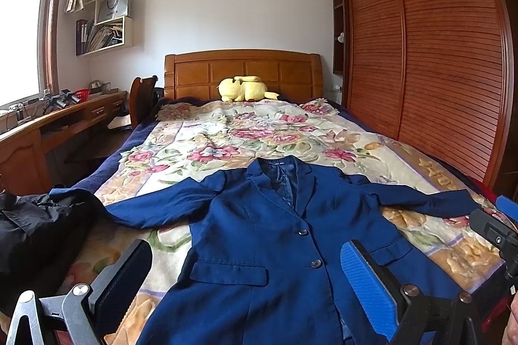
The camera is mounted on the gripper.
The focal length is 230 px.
[request] If a horizontal line sweeps down the photo from its top edge, which would it touch first, the navy blue blazer or the yellow plush toy?
A. the navy blue blazer
B. the yellow plush toy
[reply] B.
[request] Which side of the photo, top or bottom, should a crop start from so that the yellow plush toy disappears before the navy blue blazer?
A. bottom
B. top
[reply] B.
[request] Moving straight at a fixed speed, which of the yellow plush toy or the navy blue blazer would take the camera fewer seconds to touch?
A. the yellow plush toy
B. the navy blue blazer
[reply] B.
